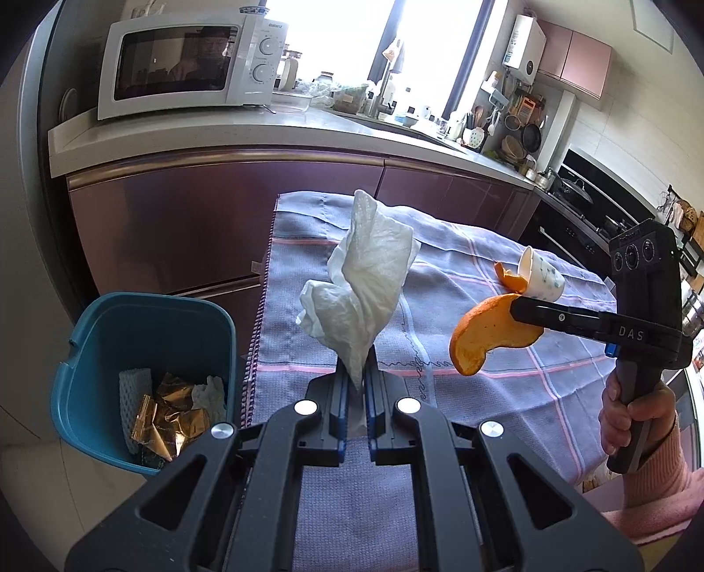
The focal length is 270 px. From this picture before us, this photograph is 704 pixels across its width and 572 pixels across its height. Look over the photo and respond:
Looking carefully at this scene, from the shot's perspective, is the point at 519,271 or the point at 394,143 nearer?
the point at 519,271

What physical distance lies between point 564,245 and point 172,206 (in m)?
1.910

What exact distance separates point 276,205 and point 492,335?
0.983 feet

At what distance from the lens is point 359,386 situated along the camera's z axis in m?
0.100

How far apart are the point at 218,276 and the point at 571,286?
804mm

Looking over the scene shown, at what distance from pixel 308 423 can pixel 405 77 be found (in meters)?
1.422

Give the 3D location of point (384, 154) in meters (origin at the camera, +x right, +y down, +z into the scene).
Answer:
(0.075, -0.330, 0.626)

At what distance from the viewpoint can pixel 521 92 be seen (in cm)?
141.8

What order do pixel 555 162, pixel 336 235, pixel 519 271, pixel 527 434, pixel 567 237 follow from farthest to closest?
pixel 555 162, pixel 567 237, pixel 519 271, pixel 336 235, pixel 527 434

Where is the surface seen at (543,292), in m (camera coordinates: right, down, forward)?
(0.290, 0.011, 0.345)

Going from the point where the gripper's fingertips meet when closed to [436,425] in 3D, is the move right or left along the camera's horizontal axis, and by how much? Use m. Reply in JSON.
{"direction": "right", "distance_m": 0.024}

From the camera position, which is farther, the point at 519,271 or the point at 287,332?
the point at 519,271

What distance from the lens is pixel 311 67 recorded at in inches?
33.80

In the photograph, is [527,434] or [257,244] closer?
[527,434]

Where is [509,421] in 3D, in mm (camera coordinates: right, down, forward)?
(133, 117, 184)

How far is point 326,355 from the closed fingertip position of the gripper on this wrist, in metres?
0.068

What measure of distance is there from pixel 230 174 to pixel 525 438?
566 mm

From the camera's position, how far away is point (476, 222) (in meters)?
1.198

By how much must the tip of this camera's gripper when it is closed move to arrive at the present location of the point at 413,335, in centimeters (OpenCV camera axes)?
(5.2, 1.0, 10.3)

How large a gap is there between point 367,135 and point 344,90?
0.544m

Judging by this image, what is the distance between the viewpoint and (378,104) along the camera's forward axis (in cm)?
99.6

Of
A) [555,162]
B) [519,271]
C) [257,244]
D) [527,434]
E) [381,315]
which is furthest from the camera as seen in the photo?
[555,162]

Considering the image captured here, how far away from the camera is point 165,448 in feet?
0.671

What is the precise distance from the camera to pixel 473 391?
7.85 inches

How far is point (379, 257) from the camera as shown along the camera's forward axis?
0.355 feet

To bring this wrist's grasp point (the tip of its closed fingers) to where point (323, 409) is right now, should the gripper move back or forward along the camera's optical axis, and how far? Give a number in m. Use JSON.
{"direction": "back", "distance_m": 0.051}

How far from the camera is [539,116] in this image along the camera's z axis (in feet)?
4.924
